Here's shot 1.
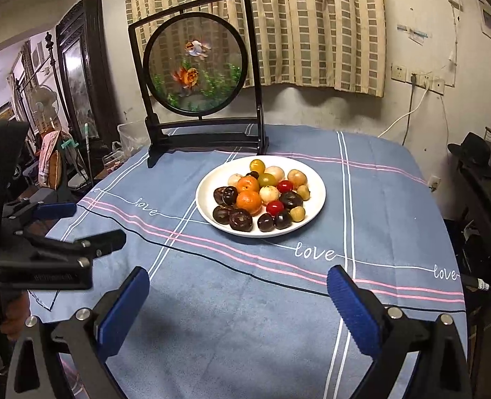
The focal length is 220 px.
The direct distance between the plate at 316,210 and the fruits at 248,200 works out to 12 cm.
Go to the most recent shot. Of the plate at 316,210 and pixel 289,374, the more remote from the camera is the plate at 316,210.
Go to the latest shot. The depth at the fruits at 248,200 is 38 cm.
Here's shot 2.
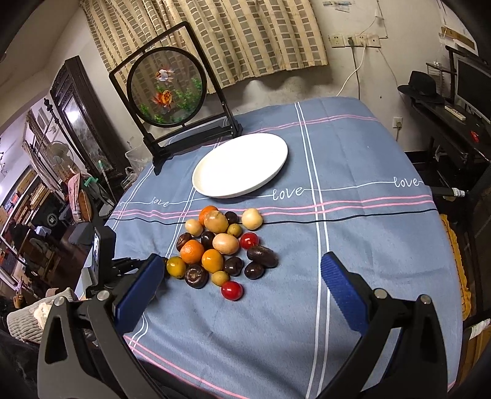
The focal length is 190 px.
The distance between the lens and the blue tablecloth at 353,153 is 37 cm.
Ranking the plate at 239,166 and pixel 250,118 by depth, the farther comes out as pixel 250,118.
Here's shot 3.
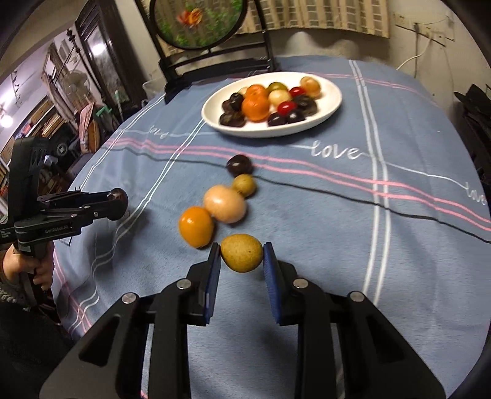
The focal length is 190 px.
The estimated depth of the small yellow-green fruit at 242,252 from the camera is 11 cm.
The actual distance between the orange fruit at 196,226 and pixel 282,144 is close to 16 cm.
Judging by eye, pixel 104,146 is 45 cm from the camera.
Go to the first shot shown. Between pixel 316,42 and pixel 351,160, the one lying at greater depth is pixel 316,42.
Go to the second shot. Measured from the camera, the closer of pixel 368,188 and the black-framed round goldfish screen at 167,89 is pixel 368,188.
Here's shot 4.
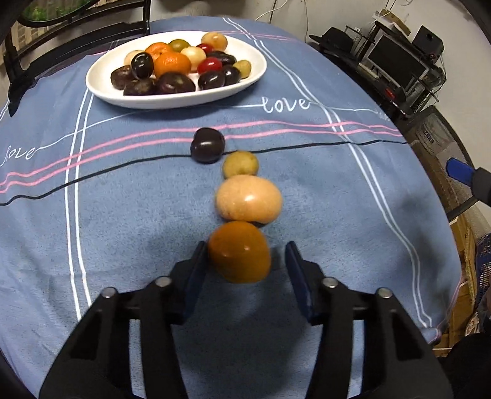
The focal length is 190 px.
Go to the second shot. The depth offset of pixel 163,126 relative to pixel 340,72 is -23 cm.
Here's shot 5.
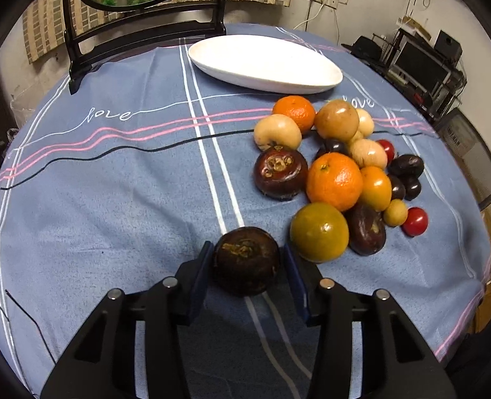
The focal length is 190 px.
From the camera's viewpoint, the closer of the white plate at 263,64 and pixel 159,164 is pixel 159,164.
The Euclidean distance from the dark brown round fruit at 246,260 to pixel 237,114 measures 16 cm.
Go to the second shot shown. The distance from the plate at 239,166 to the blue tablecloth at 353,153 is 29 cm.
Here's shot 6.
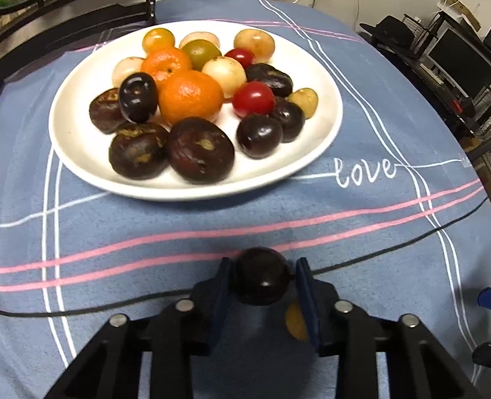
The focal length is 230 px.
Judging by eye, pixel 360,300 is 13 cm from the camera.
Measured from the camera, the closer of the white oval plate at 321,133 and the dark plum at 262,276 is the dark plum.
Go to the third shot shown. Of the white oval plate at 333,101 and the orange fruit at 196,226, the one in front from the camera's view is the orange fruit.
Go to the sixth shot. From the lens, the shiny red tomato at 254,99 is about 16 cm away.
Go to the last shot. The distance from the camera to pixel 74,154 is 11 cm.
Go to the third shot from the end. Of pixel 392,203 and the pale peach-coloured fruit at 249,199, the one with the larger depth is pixel 392,203.
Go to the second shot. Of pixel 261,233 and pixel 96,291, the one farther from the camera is pixel 261,233.
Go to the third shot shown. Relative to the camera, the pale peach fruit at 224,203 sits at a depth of 18 cm.
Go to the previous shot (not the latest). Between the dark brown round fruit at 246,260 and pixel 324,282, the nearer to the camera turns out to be pixel 324,282.
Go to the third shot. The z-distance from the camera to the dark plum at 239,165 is 23 cm.
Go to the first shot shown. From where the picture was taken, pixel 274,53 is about 87 cm away.
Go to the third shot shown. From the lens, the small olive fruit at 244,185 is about 21 cm away.
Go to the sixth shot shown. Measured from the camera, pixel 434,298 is 13 cm away.
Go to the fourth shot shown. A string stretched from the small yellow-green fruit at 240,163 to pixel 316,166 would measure 9 cm.
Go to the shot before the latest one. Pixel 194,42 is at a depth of 34 cm.
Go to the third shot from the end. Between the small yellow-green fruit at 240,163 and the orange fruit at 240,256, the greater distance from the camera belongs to the small yellow-green fruit.
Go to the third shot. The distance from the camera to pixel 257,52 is 89 cm.
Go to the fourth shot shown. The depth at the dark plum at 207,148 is 15 cm.
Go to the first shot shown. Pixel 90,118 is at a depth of 131 cm.
